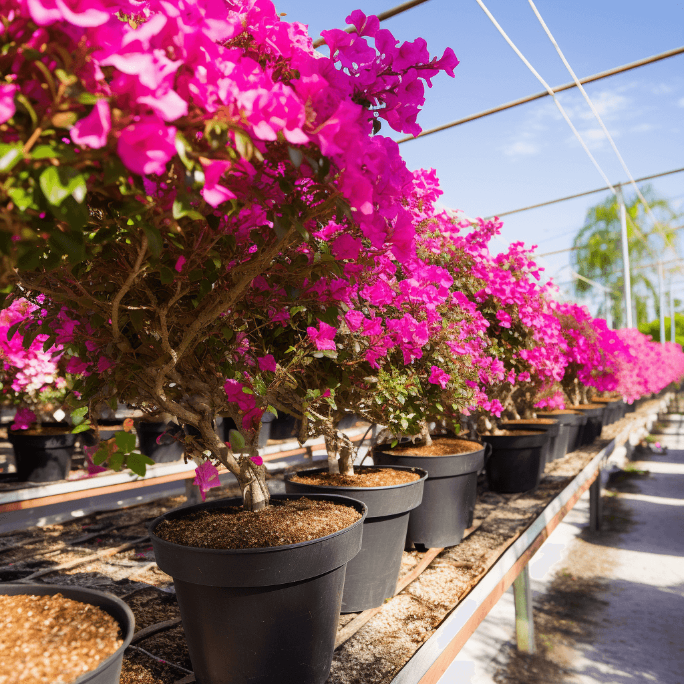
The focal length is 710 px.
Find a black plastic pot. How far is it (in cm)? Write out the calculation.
Pixel: (377, 536)
Edge pixels: (373, 465), (374, 606)
Apparent span = √((374 - 373)² + (606 - 465)²) = 141 px
Physical span ≈ 27.0 cm
Distance from the camera = focal length · physical span / apparent span = 710 · 27.0 / 141 = 136.0 cm
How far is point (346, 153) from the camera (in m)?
0.790
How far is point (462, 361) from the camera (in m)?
1.528
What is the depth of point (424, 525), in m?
1.648
